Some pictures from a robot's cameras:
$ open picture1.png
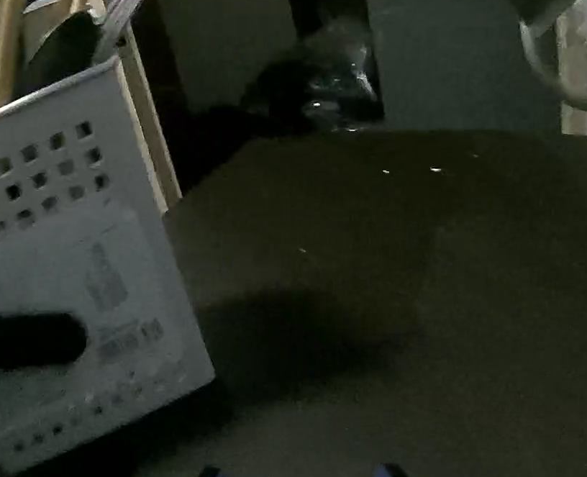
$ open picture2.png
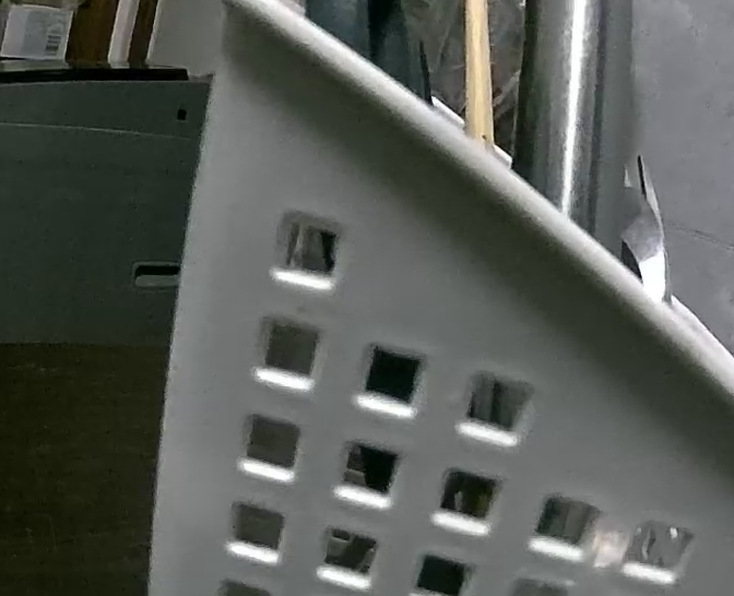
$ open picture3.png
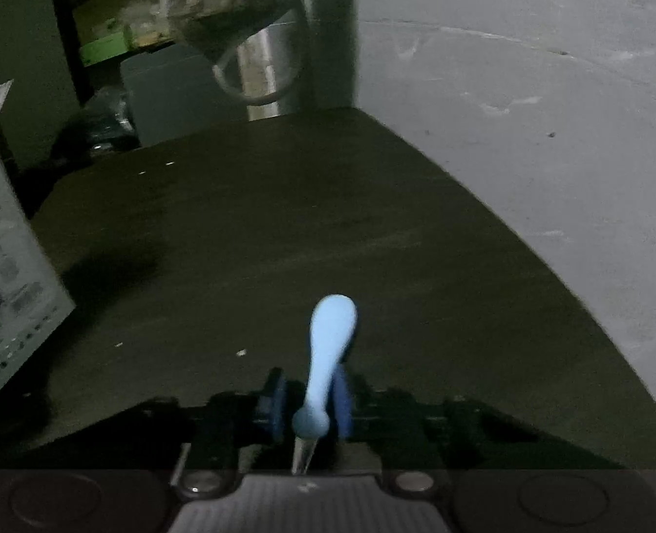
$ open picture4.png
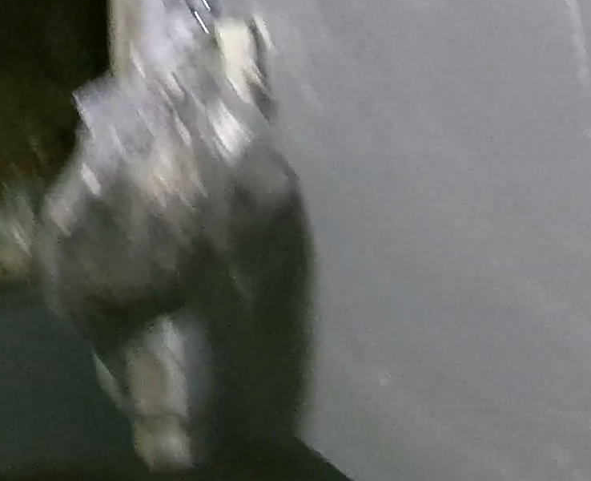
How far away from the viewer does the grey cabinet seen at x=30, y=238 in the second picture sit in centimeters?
104.9 centimeters
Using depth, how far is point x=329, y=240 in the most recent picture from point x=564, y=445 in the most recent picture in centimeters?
31.3 centimeters
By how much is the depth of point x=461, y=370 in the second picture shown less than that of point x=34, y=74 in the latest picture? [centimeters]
184.6 centimeters
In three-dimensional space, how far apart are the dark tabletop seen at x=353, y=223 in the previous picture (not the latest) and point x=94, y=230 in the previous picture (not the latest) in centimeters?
26.3 centimeters
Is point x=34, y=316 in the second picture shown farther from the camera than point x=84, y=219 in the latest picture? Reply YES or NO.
YES
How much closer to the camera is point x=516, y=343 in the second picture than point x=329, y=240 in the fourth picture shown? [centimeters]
48.0 centimeters
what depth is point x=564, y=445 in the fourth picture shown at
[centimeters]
27.9 centimeters
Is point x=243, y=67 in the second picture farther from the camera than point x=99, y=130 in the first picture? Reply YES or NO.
NO
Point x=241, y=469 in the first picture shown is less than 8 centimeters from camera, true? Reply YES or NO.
NO
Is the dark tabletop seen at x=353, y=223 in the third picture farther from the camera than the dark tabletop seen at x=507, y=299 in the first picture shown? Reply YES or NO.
YES
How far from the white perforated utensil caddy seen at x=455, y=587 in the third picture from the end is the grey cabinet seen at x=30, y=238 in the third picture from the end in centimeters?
108.1 centimeters
